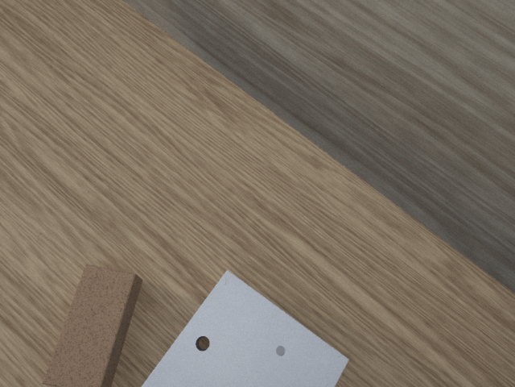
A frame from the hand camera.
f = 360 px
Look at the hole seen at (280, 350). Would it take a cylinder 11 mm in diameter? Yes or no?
no

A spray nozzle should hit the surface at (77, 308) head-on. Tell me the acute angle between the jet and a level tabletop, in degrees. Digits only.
90

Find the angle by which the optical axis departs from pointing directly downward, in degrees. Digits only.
23

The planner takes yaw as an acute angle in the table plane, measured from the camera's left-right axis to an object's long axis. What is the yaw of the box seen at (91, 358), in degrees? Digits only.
80

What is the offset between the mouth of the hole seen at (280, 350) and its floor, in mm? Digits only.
5

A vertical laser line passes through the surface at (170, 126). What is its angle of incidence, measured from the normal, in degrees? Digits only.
0

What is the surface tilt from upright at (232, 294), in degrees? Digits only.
90

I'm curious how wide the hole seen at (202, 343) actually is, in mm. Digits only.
9

